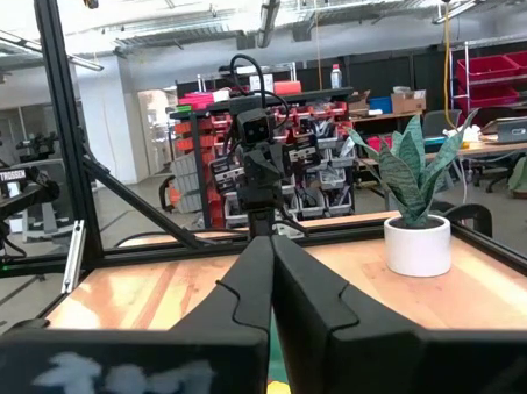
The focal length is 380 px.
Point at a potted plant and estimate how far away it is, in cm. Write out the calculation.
Position in the image: (410, 177)
Opposite edges: (391, 269), (407, 125)
Size in pixels = sqrt((407 - 391)^2 + (269 - 125)^2) = 145 px
True size ≈ 22.5 cm
Depth = focal length * true size / size in pixels = 380 * 22.5 / 145 = 59.0 cm
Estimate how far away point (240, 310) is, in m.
0.06
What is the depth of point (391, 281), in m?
0.57
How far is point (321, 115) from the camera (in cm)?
221.7
